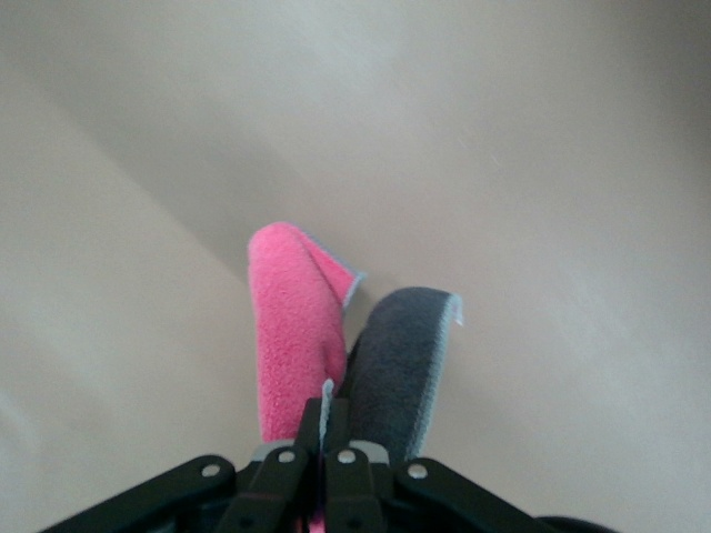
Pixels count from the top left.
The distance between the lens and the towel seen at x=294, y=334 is 23.1cm.
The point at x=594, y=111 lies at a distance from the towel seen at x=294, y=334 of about 39.3cm.
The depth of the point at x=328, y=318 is 24.0cm.
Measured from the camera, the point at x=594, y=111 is 43.3cm away.
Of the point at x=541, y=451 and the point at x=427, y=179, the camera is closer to the point at x=427, y=179.
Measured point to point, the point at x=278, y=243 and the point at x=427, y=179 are 22.7cm apart.
